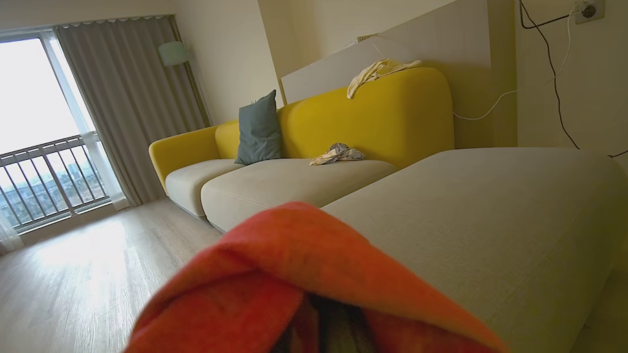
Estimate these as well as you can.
> Check whether the surface at column 84, row 341 lies at a greater depth than the surface at column 132, row 7.
(1) No (2) Yes
1
> Check whether the surface at column 210, row 236 lies at a greater depth than the surface at column 122, row 42.
(1) Yes (2) No
2
> Check whether the surface at column 58, row 162 lies at a greater depth than the surface at column 328, row 15.
(1) No (2) Yes
2
